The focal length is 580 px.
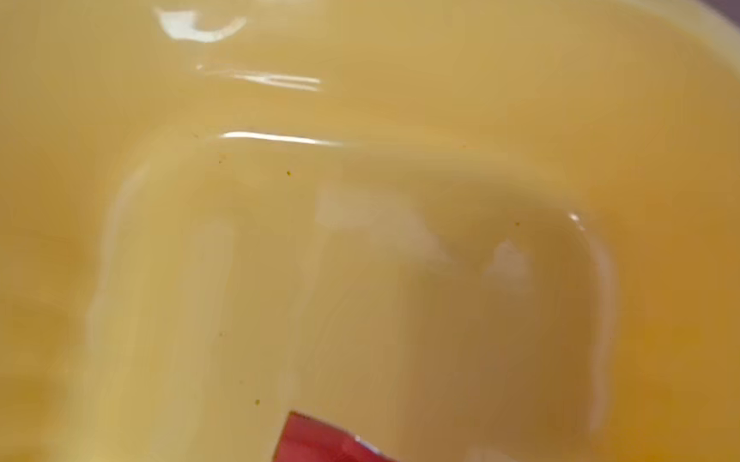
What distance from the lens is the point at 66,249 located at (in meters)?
0.140

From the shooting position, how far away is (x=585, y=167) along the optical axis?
145 mm

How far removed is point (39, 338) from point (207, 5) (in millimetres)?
79

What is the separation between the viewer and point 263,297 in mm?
152

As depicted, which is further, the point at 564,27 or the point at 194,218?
the point at 194,218

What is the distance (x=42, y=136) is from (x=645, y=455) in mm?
150

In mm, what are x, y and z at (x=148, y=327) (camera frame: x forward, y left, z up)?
(150, 57, -24)

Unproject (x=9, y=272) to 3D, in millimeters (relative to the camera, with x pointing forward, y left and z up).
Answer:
(123, 75, -9)

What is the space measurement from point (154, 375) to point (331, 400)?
0.046m

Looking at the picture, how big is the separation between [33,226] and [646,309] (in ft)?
0.469

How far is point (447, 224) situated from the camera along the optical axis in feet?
0.512

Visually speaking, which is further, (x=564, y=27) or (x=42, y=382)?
(x=42, y=382)

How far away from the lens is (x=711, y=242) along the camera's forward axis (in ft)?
0.389

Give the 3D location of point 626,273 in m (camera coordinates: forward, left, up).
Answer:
(0.148, -0.067, -0.011)

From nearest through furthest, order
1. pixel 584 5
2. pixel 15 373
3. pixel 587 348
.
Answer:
1. pixel 584 5
2. pixel 15 373
3. pixel 587 348

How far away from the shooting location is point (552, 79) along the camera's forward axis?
0.405 feet

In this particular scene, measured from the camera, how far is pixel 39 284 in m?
0.132

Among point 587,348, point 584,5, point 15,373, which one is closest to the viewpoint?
point 584,5

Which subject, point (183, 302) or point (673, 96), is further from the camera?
point (183, 302)

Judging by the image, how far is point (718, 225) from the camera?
4.57 inches

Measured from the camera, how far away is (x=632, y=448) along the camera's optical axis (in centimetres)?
13.6

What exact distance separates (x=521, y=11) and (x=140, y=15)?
7.4 centimetres

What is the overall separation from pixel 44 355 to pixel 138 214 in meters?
0.040
